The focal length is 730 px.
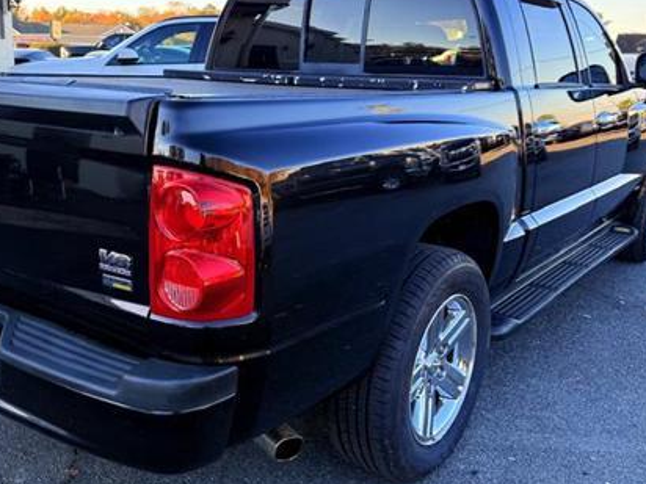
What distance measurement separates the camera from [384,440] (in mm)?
2601

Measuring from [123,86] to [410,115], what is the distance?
1.00m

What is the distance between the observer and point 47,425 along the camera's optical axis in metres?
2.01

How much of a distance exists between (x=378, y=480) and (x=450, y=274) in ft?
2.80

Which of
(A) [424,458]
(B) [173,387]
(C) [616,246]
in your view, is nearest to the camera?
(B) [173,387]

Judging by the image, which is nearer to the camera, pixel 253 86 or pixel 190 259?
pixel 190 259

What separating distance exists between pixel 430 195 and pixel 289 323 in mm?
847

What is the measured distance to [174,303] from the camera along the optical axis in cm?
186

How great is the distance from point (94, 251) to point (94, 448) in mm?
537

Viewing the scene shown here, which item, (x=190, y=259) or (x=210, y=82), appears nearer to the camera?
(x=190, y=259)

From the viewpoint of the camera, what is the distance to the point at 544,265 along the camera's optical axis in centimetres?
425

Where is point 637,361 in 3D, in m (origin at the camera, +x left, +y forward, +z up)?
(-1.72, 4.17, -0.65)

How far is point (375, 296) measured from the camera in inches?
93.0

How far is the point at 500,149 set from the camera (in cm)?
310

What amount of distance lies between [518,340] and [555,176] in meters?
1.06

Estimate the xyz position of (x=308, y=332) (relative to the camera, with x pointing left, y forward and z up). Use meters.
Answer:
(0.04, 2.10, -0.26)

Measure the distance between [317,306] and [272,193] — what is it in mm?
400

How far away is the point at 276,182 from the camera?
1.89m

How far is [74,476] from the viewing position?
2.77 m

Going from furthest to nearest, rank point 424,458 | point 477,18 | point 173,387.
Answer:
1. point 477,18
2. point 424,458
3. point 173,387

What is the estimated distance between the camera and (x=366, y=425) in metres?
2.59

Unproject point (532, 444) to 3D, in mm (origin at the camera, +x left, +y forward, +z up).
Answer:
(-893, 3229, -867)

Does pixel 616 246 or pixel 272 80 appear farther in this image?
pixel 616 246
